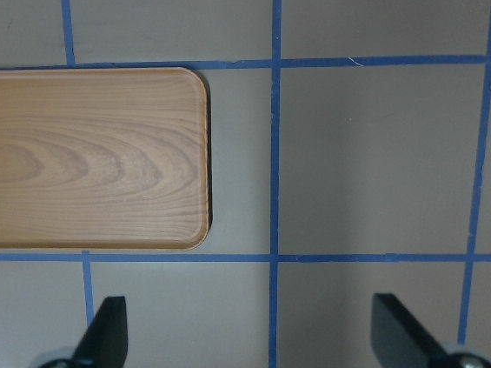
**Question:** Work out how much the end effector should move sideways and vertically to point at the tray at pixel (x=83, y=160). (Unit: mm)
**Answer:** 179 left; 19 up

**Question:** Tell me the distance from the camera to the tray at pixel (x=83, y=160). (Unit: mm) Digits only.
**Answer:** 501

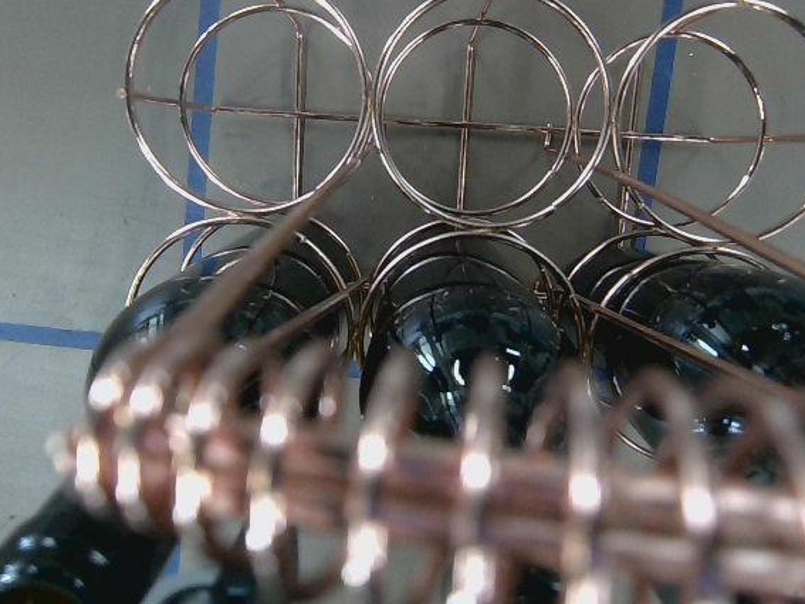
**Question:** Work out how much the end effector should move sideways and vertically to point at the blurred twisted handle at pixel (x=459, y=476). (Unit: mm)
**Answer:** 5 left; 32 up

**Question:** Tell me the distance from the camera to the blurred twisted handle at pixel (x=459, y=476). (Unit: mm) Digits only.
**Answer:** 100

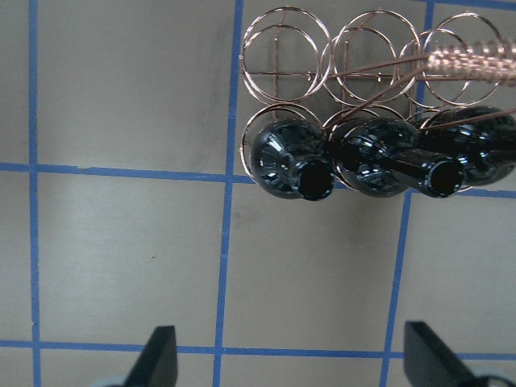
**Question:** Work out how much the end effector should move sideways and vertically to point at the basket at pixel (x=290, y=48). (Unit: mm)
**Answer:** 25 right; 202 up

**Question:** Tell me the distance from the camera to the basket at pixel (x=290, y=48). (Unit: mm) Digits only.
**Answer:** 463

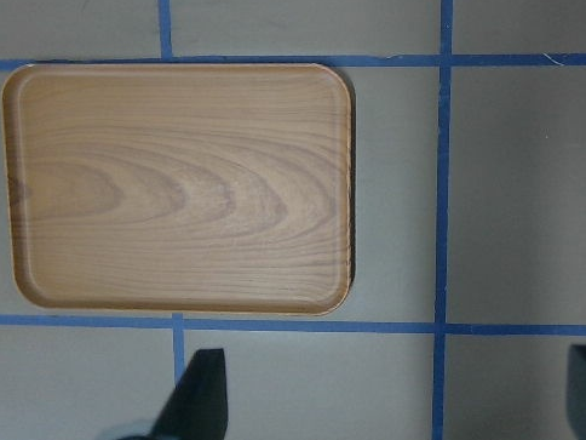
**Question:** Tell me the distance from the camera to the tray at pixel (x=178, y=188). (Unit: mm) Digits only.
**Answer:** 509

